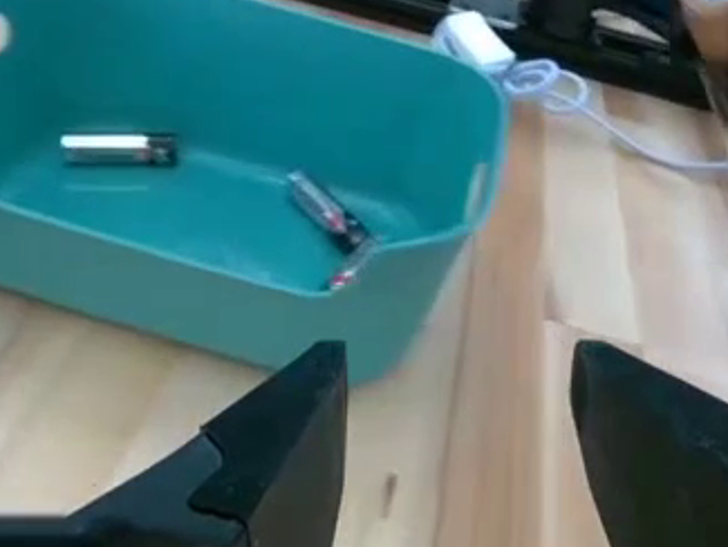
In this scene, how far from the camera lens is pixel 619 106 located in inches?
19.75

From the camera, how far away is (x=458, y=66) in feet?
0.970

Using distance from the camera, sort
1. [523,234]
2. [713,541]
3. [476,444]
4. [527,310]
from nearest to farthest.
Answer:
[713,541], [476,444], [527,310], [523,234]

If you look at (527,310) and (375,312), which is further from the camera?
(527,310)

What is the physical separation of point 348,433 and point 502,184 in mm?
193

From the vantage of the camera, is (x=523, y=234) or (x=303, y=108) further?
(x=523, y=234)

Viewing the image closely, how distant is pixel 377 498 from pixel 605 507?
0.477 feet

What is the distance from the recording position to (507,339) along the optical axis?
29.2 centimetres

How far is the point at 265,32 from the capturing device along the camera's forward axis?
307mm

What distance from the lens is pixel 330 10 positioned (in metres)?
0.534

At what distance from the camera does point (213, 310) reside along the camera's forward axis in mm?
233

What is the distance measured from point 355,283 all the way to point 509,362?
9.9cm

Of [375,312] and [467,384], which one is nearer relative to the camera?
[375,312]

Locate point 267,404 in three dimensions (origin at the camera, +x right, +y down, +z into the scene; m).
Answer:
(-0.011, 0.015, 0.084)

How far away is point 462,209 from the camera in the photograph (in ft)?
0.919

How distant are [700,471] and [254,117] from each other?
28.7 cm

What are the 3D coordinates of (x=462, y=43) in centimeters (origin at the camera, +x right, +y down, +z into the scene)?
(6.4, -14.9, 46.6)

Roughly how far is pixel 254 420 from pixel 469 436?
0.599ft

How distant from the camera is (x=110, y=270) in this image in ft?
0.756

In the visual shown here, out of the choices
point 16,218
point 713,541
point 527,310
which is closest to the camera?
point 713,541

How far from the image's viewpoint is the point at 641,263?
35.3 centimetres

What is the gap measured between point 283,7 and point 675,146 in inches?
11.44

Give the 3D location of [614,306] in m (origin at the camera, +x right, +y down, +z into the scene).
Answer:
(0.113, 0.014, 0.323)
